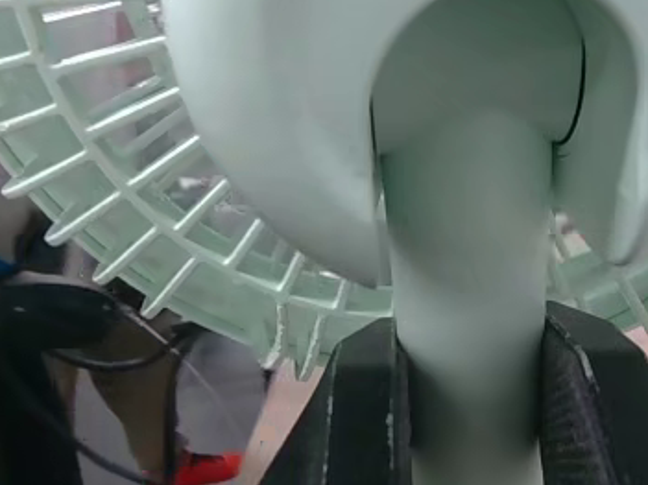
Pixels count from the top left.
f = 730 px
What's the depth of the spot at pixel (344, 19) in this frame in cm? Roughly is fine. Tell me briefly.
Roughly 6 cm from the viewpoint.
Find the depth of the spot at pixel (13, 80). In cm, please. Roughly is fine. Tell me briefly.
I'd say 10 cm.
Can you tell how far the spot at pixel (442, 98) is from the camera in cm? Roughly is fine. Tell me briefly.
Around 6 cm.
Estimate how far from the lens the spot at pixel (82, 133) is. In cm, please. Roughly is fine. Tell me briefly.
Roughly 10 cm.
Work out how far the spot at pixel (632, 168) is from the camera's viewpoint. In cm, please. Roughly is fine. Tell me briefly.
Approximately 6 cm.
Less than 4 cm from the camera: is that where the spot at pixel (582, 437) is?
No.
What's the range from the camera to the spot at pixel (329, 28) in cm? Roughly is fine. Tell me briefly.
Looks like 6 cm.
